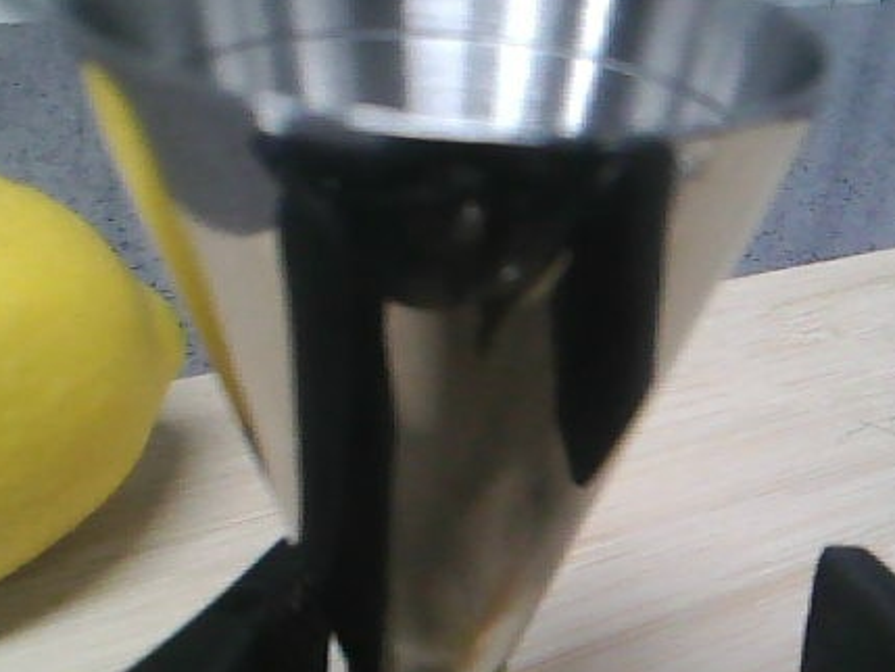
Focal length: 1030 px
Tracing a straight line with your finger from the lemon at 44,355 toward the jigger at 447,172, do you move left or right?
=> Right.
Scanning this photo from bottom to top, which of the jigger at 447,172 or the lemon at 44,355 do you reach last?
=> The jigger.
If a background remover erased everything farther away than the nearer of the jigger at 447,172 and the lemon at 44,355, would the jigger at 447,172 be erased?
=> No.
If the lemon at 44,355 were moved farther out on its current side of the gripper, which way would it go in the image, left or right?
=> Left.
